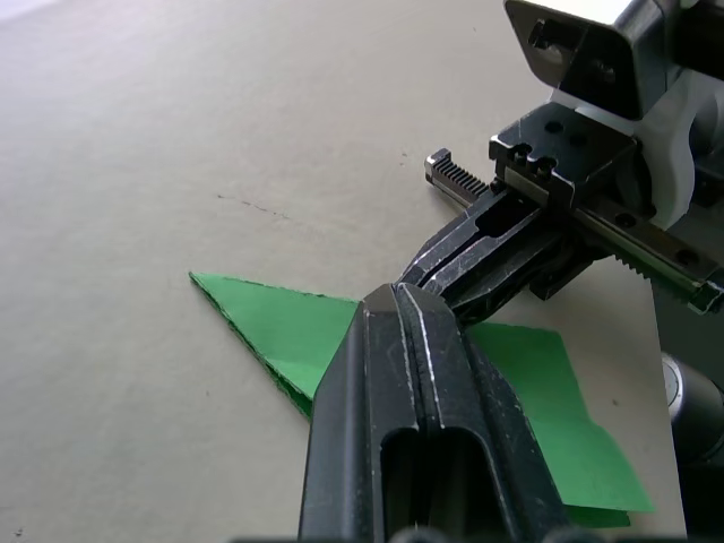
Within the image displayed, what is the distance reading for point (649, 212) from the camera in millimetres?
160

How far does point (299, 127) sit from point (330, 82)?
0.05 m

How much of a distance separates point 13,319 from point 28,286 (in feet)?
0.04

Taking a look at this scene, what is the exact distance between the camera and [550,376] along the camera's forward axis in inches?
6.63

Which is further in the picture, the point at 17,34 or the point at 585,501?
the point at 17,34

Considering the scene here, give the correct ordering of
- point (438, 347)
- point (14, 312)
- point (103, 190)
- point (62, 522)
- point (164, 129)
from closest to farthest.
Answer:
point (438, 347) → point (62, 522) → point (14, 312) → point (103, 190) → point (164, 129)

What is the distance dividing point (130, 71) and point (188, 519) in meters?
0.20

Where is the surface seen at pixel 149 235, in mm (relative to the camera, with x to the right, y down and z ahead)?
(-76, -13, 159)

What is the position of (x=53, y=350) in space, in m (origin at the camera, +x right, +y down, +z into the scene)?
(-0.089, 0.023, 0.126)

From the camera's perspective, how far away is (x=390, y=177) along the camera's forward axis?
0.22 metres

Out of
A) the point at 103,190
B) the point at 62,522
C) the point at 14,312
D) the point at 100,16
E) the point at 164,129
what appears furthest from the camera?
the point at 100,16

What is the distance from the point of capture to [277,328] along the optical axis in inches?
5.73

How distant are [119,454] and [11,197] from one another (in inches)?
3.97

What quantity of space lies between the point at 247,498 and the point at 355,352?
2.90 inches

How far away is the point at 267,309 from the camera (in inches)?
5.87

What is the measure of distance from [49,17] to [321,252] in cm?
18.4

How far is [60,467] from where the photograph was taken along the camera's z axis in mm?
110

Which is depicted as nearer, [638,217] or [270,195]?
[638,217]

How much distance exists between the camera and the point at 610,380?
175 mm

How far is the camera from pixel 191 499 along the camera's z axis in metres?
0.11

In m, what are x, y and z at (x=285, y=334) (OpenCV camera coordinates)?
(-0.025, 0.020, 0.145)

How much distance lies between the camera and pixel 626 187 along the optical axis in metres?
0.15

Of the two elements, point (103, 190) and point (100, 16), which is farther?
point (100, 16)
